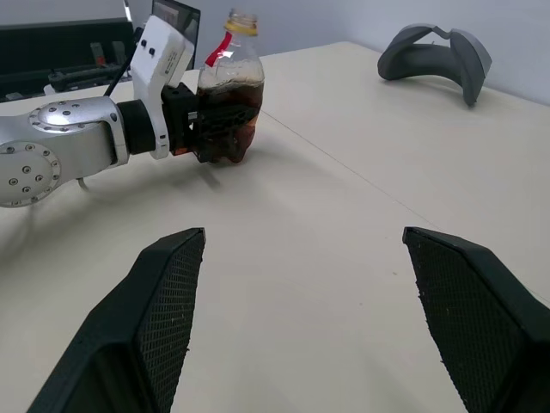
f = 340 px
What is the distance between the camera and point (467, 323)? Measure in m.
Its depth is about 0.071 m.
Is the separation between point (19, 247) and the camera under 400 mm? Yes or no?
Yes
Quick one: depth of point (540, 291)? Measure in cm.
It's about 24.6 cm away.
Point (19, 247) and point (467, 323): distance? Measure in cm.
roughly 32.4 cm
